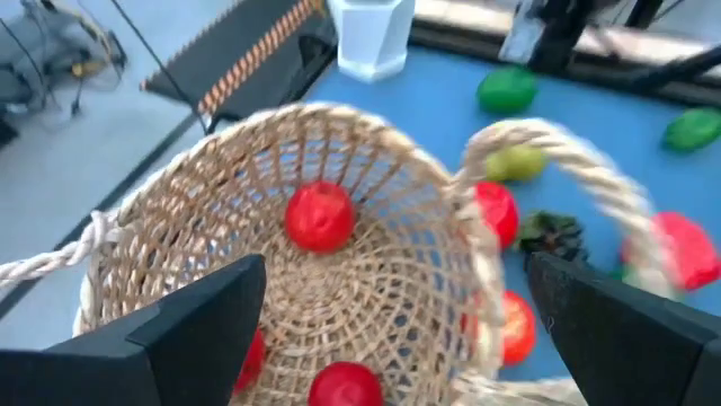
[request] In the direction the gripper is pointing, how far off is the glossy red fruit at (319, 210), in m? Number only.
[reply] 0.266
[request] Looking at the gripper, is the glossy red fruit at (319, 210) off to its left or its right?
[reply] left
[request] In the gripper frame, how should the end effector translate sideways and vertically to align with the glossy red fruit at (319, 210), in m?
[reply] left: 0.058, down: 0.081
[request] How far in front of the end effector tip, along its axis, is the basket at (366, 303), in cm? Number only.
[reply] 25.4
